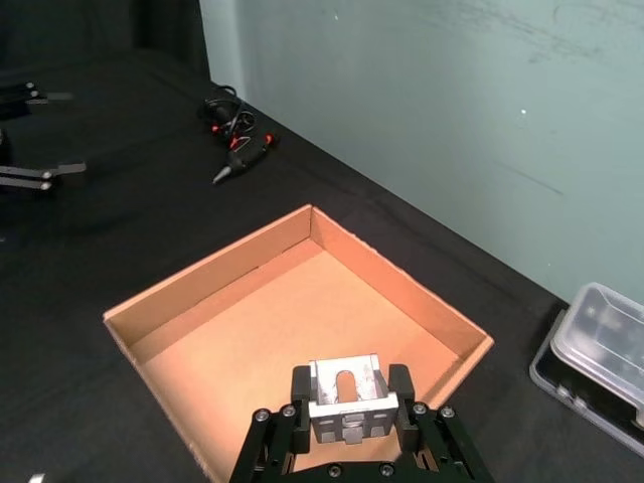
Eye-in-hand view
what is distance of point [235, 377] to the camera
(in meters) 0.293 m
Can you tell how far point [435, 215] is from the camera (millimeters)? 804 mm
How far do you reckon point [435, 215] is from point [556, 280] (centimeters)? 24.7 cm
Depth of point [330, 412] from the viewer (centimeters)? 14.1 cm
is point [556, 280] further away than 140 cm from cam Nope
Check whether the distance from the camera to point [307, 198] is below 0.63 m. Yep
